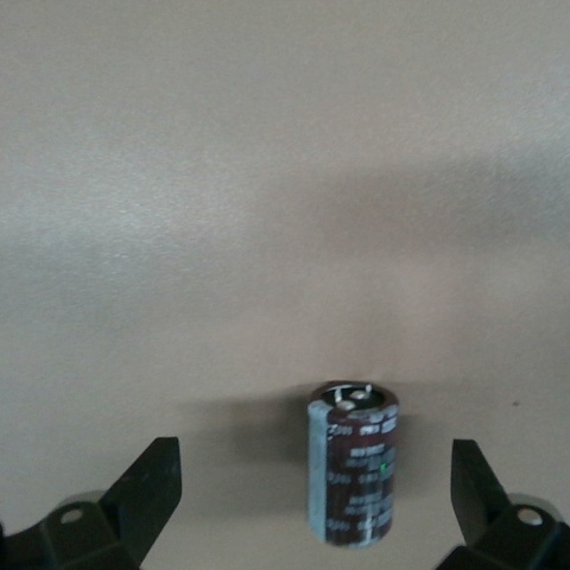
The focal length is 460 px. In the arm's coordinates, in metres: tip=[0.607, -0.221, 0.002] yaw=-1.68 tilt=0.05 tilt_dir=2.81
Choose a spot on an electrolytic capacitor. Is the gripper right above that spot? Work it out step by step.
Electrolytic capacitor: pixel (355, 464)
Where the gripper would land: (315, 464)
Gap right in the image: about 0.015 m
Gap up in the image: about 0.012 m
Image right, in the arm's axes = (cos(yaw), sin(yaw)) = (cos(-1.68), sin(-1.68)) = (-0.109, -0.994)
Image up, in the arm's axes = (-sin(yaw), cos(yaw)) = (0.994, -0.109)
Move = gap right * image right + gap up * image up = 0.015 * (-0.109, -0.994) + 0.012 * (0.994, -0.109) = (0.010, -0.016) m
Target = tip + move = (0.607, -0.221) + (0.010, -0.016) = (0.617, -0.237) m
Length of the move = sqrt(0.010^2 + (-0.016)^2) = 0.019 m
Lined up (within 0.02 m)? 0.019 < 0.02, so yes
